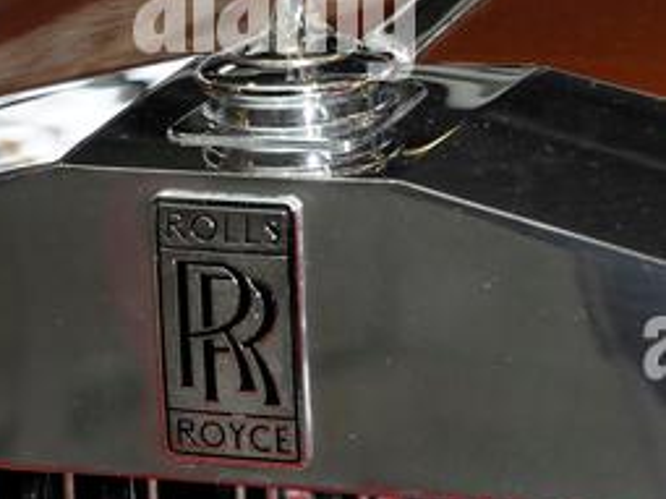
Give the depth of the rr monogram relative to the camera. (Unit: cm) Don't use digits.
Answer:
One hundred one centimetres.
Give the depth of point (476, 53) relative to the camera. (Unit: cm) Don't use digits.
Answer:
One hundred eight centimetres.
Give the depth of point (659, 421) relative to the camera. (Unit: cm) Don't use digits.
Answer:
One hundred centimetres.
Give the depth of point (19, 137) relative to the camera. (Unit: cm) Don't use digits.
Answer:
One hundred six centimetres.
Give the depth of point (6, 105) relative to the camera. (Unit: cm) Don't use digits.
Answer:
One hundred nine centimetres.
